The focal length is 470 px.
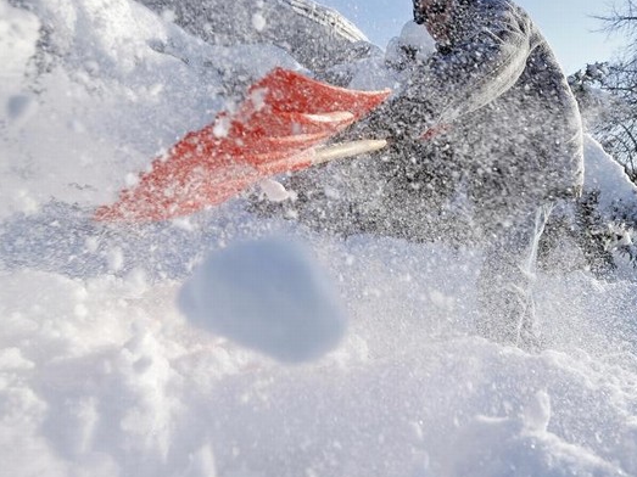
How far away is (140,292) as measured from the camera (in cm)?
147

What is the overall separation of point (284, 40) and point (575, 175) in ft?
12.5

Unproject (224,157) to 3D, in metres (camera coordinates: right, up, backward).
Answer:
(-0.32, 0.28, -1.62)

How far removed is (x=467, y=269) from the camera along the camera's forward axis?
3119 mm

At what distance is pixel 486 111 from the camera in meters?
1.89

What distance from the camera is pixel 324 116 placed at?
1.90 m

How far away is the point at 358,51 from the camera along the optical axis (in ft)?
17.6

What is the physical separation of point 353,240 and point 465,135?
46.2 inches

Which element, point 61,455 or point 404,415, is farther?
point 404,415

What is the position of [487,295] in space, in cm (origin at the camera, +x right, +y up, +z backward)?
(70, -23, -194)

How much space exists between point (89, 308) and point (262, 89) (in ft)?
3.43

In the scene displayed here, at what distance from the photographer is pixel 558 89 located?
1.92 m

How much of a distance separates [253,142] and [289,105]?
0.31m

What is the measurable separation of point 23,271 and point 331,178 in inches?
68.8

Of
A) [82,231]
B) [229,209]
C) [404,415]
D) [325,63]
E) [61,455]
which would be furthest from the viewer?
[325,63]

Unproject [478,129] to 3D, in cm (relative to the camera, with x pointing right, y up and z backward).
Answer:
(67, 46, -194)

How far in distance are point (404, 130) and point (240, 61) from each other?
6.57 ft

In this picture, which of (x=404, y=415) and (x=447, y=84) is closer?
(x=404, y=415)

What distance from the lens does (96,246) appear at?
1733 millimetres

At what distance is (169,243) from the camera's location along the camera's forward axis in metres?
1.86

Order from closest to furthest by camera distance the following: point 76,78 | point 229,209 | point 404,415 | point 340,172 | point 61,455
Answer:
point 61,455 → point 404,415 → point 76,78 → point 229,209 → point 340,172

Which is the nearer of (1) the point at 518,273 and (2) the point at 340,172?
(1) the point at 518,273

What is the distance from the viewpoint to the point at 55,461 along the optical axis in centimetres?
70
